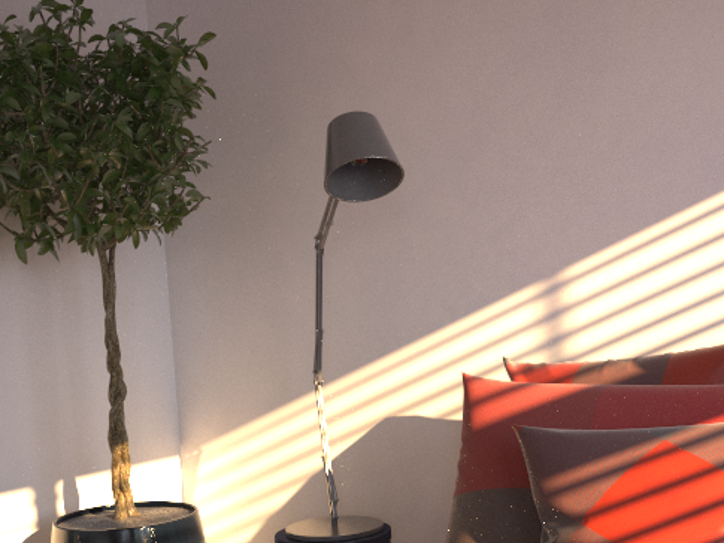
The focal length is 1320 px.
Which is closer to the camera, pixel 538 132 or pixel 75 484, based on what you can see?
pixel 538 132

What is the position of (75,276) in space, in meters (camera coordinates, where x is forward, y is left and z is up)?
(4.25, 0.89, -0.02)

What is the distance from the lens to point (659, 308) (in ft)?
11.1

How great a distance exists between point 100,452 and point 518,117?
1739 mm

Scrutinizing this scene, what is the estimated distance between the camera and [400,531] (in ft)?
13.0

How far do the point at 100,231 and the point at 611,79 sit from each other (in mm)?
1412

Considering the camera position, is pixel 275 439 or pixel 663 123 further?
pixel 275 439

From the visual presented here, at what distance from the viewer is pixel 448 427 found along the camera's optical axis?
3.83 metres

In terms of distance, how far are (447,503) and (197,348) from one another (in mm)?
1093

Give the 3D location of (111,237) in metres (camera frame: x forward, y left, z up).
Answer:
(3.84, 0.70, 0.09)

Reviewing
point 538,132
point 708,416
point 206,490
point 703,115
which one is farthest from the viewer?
point 206,490

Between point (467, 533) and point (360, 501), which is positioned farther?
point (360, 501)

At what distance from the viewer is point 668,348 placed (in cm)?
337

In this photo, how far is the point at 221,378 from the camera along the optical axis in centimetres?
441

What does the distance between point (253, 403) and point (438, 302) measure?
0.83 m

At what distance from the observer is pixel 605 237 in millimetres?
3479

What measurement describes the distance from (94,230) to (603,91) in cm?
141

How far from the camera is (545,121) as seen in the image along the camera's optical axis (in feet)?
11.7

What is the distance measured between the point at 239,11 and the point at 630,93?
140 centimetres

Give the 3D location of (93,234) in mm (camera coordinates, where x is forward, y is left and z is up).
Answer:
(3659, 715, 92)

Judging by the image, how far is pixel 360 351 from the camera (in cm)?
403

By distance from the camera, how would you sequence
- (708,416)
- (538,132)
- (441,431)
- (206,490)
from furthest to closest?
(206,490), (441,431), (538,132), (708,416)

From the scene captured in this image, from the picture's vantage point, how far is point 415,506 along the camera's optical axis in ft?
12.9
